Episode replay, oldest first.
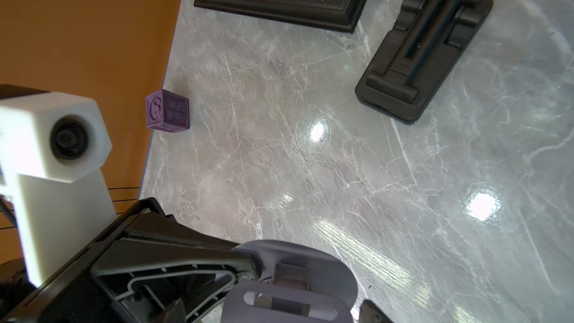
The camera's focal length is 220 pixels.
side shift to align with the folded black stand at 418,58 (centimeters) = right by 13.4
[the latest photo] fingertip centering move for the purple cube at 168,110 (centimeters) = left by 18.8, up by 2.9
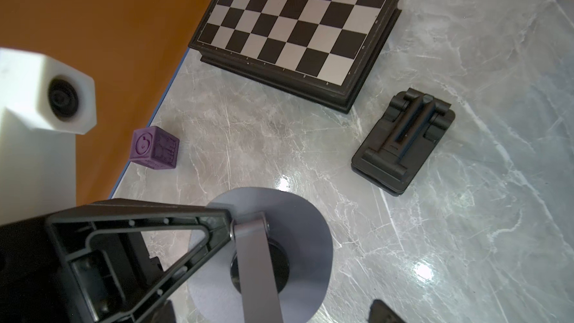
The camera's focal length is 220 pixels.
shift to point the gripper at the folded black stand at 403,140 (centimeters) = right by 14.8, up by 2.1
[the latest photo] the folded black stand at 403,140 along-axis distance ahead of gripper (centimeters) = 18.3
